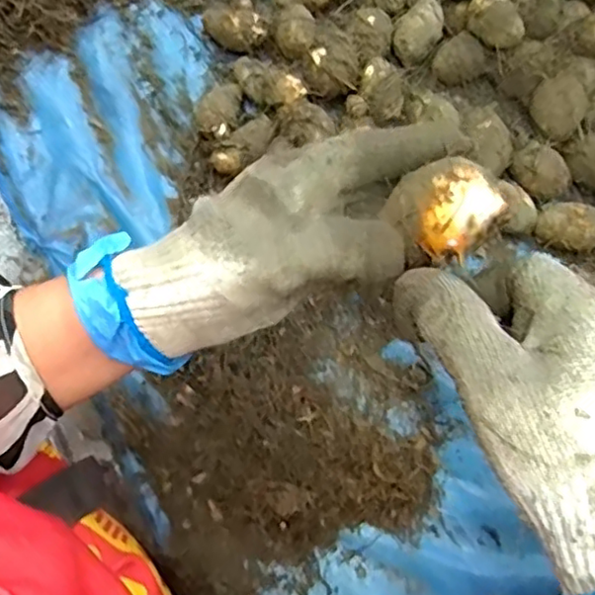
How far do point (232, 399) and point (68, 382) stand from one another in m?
0.16

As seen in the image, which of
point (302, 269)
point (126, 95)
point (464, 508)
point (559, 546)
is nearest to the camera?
point (559, 546)

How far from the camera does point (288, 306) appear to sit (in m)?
0.32

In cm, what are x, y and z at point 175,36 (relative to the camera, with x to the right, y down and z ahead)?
(-10.4, -22.2, 52.6)

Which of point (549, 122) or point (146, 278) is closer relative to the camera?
point (146, 278)

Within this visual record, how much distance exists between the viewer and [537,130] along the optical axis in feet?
1.59

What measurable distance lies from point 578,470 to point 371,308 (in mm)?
267

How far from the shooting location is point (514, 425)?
234 mm

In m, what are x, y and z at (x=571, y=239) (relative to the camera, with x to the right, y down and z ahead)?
(0.205, -0.043, 0.469)

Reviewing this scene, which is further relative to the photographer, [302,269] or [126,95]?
[126,95]

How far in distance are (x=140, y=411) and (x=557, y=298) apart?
0.32 metres

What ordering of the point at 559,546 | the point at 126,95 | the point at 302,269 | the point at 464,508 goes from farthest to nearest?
the point at 126,95, the point at 464,508, the point at 302,269, the point at 559,546

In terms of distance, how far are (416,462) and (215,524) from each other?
0.491ft

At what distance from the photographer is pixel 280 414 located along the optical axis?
44.5 cm

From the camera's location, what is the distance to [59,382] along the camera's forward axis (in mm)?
306

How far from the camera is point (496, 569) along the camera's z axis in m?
0.44

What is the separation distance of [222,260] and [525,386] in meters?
0.13

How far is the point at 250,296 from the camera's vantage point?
28.1cm

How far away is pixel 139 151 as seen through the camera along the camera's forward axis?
507 millimetres

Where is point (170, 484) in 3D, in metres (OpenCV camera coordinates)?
(-0.091, 0.135, 0.452)

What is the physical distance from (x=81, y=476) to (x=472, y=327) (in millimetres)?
255

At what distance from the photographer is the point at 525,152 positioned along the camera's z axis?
475mm
